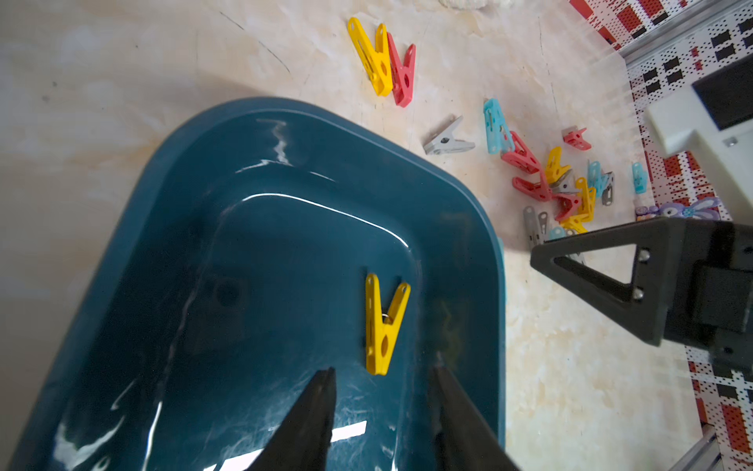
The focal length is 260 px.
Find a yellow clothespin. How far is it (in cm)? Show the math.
Location: (375, 59)
Edges: (361, 60), (388, 48)
Size in pixels = √((388 − 361)² + (60 − 48)²) = 30 px
Actual size ≈ 2.3 cm
Distance = focal length × actual size / size in pixels = 260 × 2.3 / 30 = 19.9 cm
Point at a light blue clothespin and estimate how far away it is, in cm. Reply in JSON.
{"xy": [498, 133], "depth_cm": 26.8}
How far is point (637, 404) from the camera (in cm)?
34.4
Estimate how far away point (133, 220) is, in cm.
7.3
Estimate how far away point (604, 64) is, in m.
0.52
